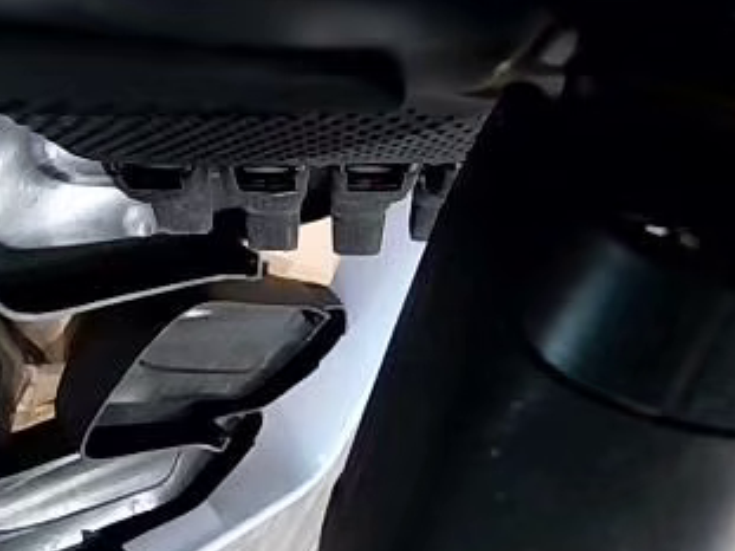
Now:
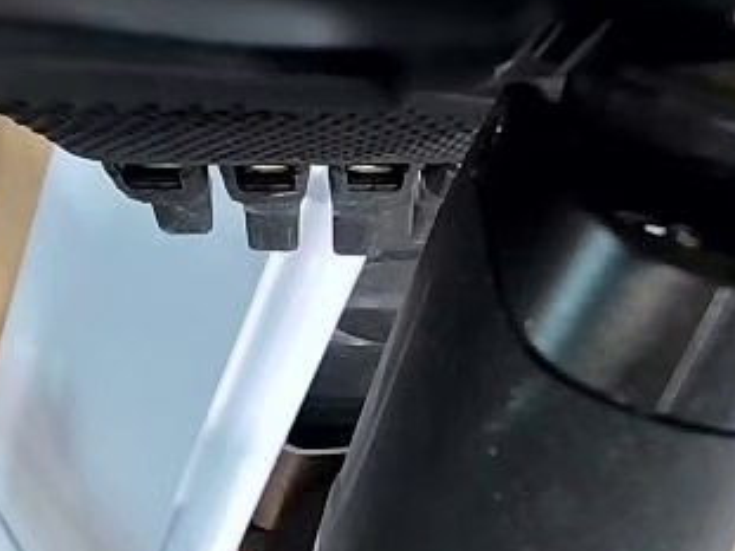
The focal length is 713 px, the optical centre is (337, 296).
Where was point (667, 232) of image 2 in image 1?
on the gripper
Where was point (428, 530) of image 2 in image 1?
on the gripper
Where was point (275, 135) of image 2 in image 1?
on the gripper
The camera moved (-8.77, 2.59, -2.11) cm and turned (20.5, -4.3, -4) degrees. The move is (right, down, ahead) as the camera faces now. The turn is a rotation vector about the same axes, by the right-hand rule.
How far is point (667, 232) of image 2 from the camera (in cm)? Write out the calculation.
In image 1: it moves with the camera, so can't triangulate
Estimated depth ≈ 4.9 cm
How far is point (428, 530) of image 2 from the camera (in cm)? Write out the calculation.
In image 1: it moves with the camera, so can't triangulate
Estimated depth ≈ 6.3 cm
